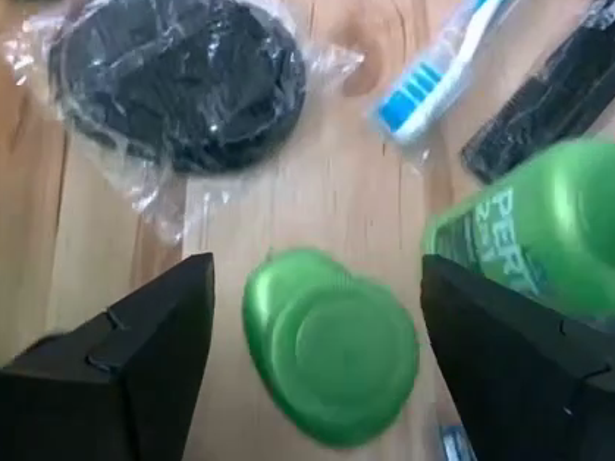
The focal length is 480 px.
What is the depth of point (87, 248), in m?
0.16
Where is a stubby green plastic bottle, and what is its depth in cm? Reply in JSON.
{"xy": [587, 231], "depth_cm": 9.1}
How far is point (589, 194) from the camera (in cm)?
8.9
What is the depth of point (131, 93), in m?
0.17
